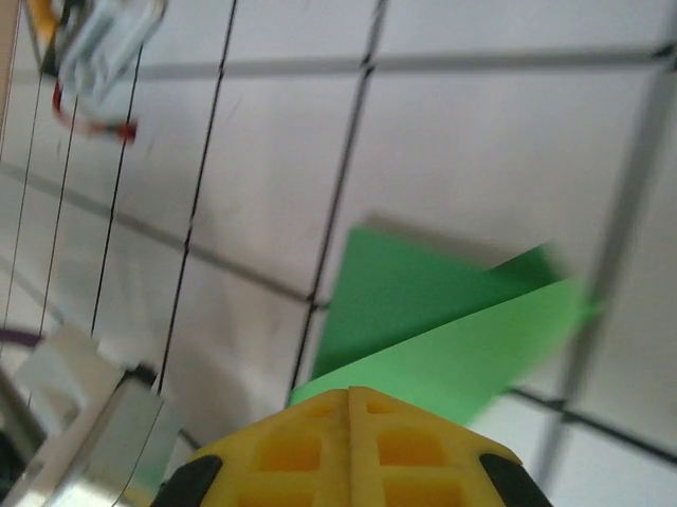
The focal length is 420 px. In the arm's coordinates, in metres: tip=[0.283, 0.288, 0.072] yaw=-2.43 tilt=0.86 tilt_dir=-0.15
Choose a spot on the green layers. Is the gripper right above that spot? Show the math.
Green layers: at (444, 317)
Where the gripper would land: (446, 380)
Offset right in the picture ~ 0.001 m
Offset up in the picture ~ 0.021 m
Picture right, in the arm's axes = (cos(yaw), sin(yaw)) = (cos(-2.43), sin(-2.43)) = (-0.757, -0.653)
Picture up, in the arm's axes = (-sin(yaw), cos(yaw)) = (0.653, -0.757)
Move = offset right * picture right + offset up * picture up = 0.001 * (-0.757, -0.653) + 0.021 * (0.653, -0.757) = (0.013, -0.017) m
New position = tip + move = (0.283, 0.288) + (0.013, -0.017) = (0.296, 0.271) m
Distance to move = sqrt(0.013**2 + (-0.017)**2) = 0.021 m
Lined up (within 0.02 m)? 0.021 >= 0.02, so no
